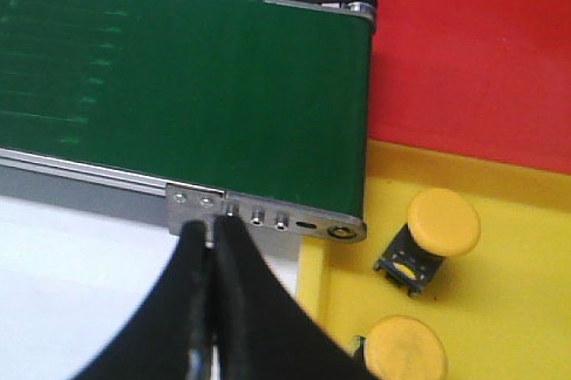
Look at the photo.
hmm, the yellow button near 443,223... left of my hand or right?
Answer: Right.
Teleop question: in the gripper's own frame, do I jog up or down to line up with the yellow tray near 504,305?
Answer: Down.
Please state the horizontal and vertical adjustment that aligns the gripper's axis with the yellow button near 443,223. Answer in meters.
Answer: Right by 0.121 m, down by 0.095 m.
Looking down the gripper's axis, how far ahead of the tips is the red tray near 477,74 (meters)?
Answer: About 0.346 m.
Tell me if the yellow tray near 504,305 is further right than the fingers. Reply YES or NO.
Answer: YES.
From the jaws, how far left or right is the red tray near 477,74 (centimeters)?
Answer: Right by 20.9 cm.
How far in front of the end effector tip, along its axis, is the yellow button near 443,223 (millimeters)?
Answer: About 170 mm.
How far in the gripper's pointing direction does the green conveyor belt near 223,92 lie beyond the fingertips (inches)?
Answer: About 9.6 in.
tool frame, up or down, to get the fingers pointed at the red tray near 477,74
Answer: Down.
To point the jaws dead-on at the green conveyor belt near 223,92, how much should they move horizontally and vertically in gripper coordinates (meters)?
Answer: Right by 0.005 m, down by 0.047 m.
